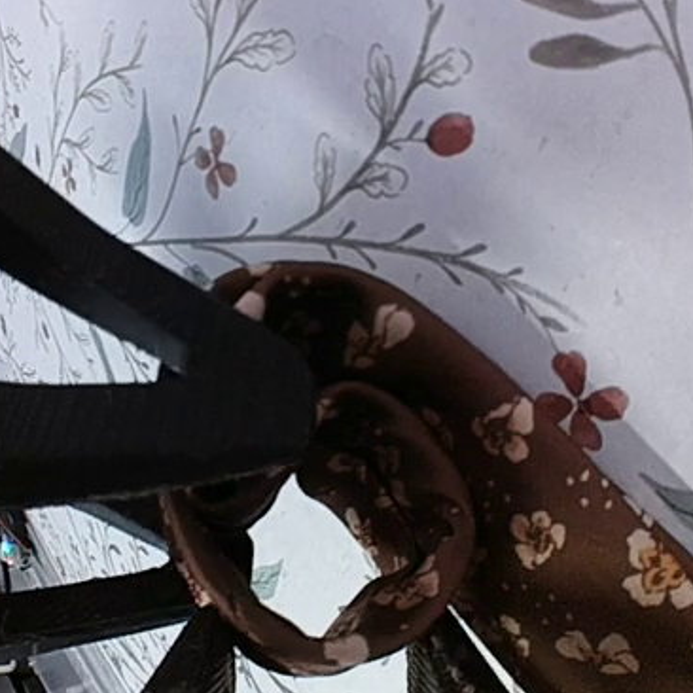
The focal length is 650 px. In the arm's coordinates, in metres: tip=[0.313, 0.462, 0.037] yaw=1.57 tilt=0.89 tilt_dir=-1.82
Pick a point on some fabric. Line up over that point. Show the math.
Fabric: pixel (504, 142)
Spot straight below the gripper: (409, 570)
Error right in the image ≈ 0.015 m
Error up in the image ≈ 0.073 m
Image right, in the arm's axes = (cos(yaw), sin(yaw)) = (cos(1.57), sin(1.57)) = (0.001, 1.000)
Image up, in the arm's axes = (-sin(yaw), cos(yaw)) = (-1.000, 0.001)
Move = error right · image right + error up · image up = 0.015 · (0.001, 1.000) + 0.073 · (-1.000, 0.001) = (-0.073, 0.015) m
Goal = tip + move = (0.313, 0.462) + (-0.073, 0.015) = (0.240, 0.477) m
Distance to move = √((-0.073)² + 0.015²) = 0.075 m
Lined up before moving (within 0.02 m)? 0.075 ≥ 0.02, so no
